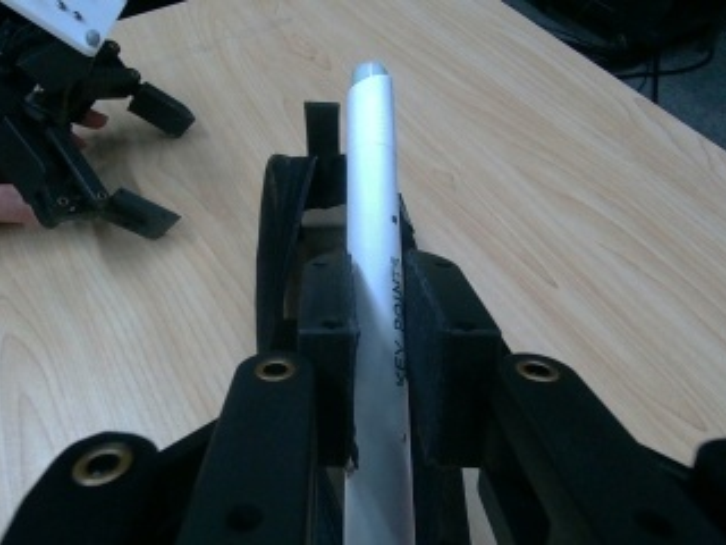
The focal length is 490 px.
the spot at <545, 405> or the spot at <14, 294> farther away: the spot at <14, 294>
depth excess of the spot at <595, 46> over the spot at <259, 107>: 1.05 m
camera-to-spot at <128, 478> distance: 0.06 m
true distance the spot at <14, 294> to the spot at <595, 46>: 1.57 m
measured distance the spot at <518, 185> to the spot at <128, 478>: 0.33 m
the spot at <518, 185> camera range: 0.34 m
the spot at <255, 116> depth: 0.36 m
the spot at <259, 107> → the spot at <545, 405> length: 0.35 m
